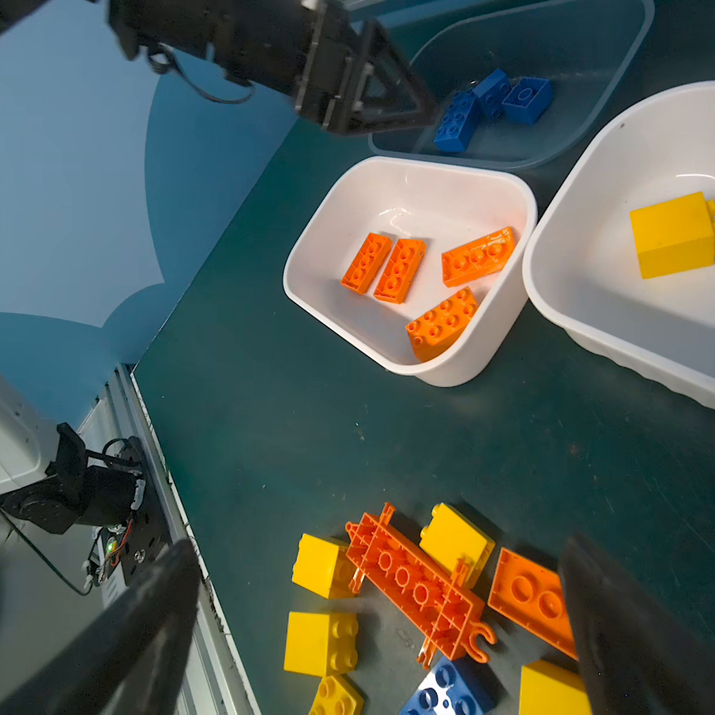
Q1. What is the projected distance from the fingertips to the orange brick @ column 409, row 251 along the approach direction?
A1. ~328 mm

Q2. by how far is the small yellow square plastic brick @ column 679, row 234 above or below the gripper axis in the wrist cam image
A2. Up 26 mm

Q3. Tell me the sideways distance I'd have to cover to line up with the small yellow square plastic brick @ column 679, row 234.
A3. Right 192 mm

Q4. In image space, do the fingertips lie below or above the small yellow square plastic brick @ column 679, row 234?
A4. Below

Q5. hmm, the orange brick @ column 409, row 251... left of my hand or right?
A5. Right

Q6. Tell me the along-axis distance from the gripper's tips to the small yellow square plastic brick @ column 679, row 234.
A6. ~180 mm

